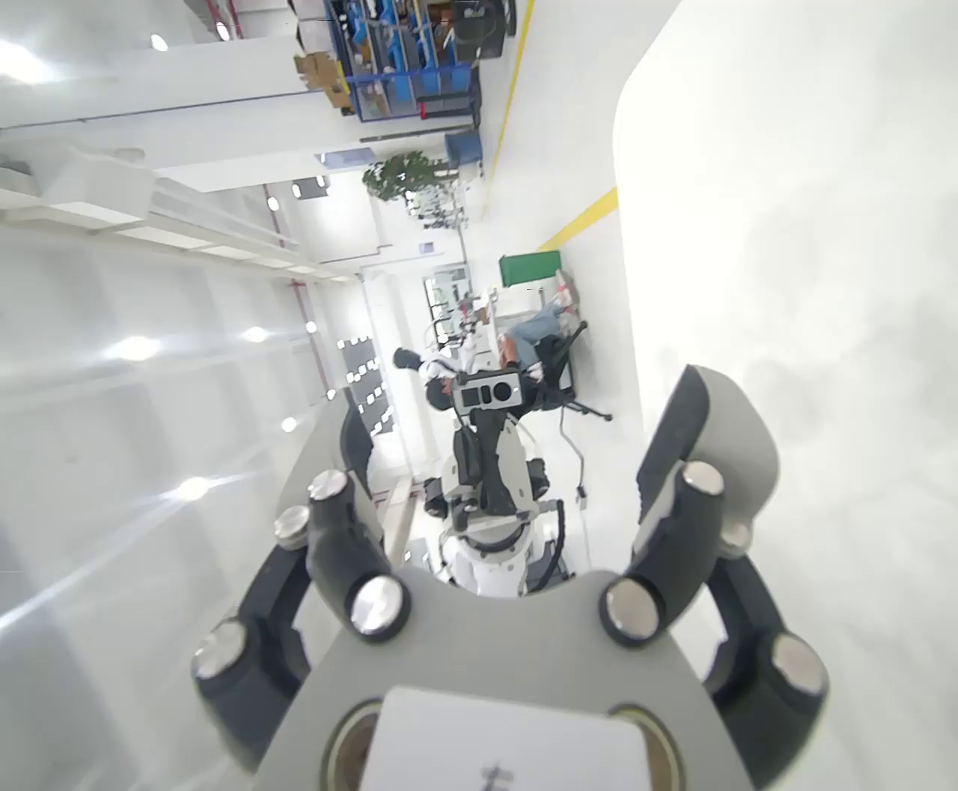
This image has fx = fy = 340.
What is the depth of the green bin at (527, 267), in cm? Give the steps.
True span ≈ 47.8 cm
Opposite edges: (500, 272), (560, 265)
Span in the image = √((560 − 500)² + (272 − 265)²) = 60 px
Distance = focal length × true span / span in the image = 340 × 47.8 / 60 = 270.9 cm
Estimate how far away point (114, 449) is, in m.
3.176
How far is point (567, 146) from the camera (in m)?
2.106
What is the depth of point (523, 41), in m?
2.491
